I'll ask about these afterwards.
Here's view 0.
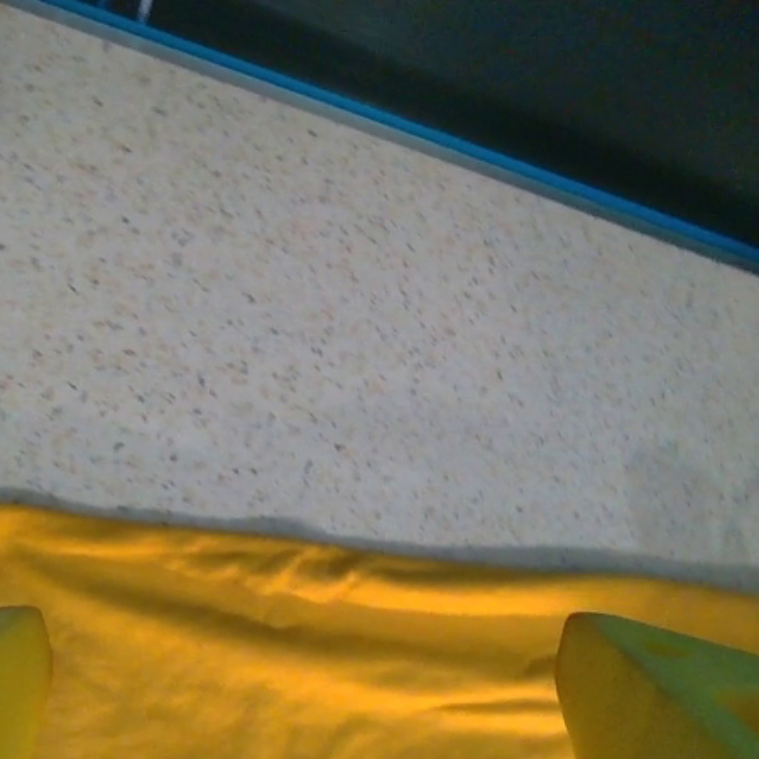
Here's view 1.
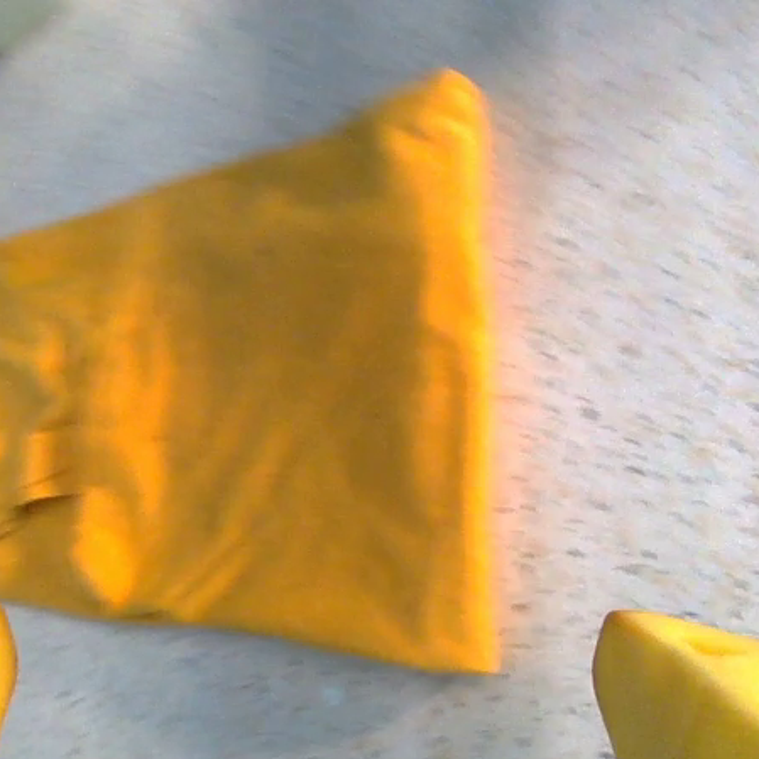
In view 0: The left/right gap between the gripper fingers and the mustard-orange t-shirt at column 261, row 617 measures 1.7cm left.
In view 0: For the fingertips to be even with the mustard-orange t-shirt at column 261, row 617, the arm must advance 14.1cm.
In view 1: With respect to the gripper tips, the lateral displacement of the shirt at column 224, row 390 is 3.6cm left.
